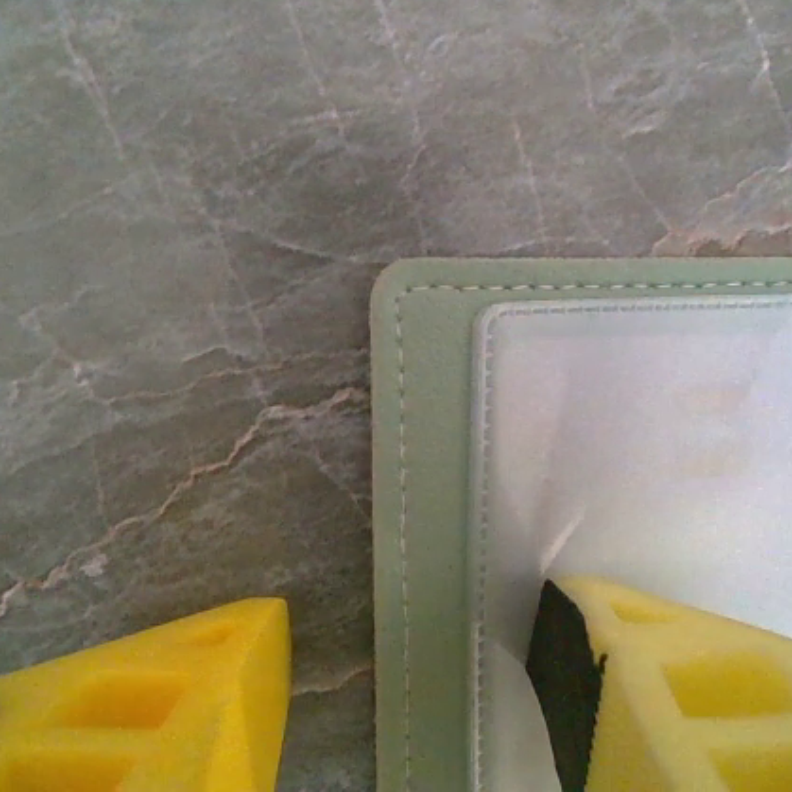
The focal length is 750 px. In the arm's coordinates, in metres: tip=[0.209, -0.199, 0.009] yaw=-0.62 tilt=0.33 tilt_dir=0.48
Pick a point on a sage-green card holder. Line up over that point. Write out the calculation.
Sage-green card holder: at (448, 318)
Where the gripper would land: (414, 603)
Error right in the image ≈ 0.005 m
Error up in the image ≈ 0.037 m
Image right, in the arm's axes = (cos(yaw), sin(yaw)) = (cos(-0.62), sin(-0.62)) = (0.814, -0.581)
Image up, in the arm's axes = (-sin(yaw), cos(yaw)) = (0.581, 0.814)
Move = error right * image right + error up * image up = 0.005 * (0.814, -0.581) + 0.037 * (0.581, 0.814) = (0.026, 0.027) m
Goal = tip + move = (0.209, -0.199) + (0.026, 0.027) = (0.235, -0.172) m
Distance to move = sqrt(0.026^2 + 0.027^2) = 0.037 m
Lined up before moving (within 0.02 m)? 0.037 >= 0.02, so no
